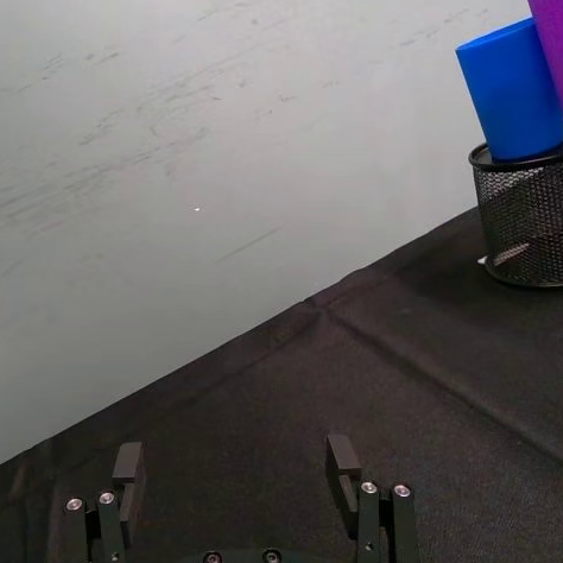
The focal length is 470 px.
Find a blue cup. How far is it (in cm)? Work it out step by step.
Pixel: (504, 64)
Edges: (493, 32), (535, 154)
Size in the image = √((535 − 493)² + (154 − 32)²) = 129 px
Real size ≈ 8.4 cm
Depth = focal length × real size ÷ size in the image = 470 × 8.4 ÷ 129 = 30.6 cm
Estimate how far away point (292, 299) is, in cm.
80.8
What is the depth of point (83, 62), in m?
0.592
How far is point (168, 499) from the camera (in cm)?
30.3
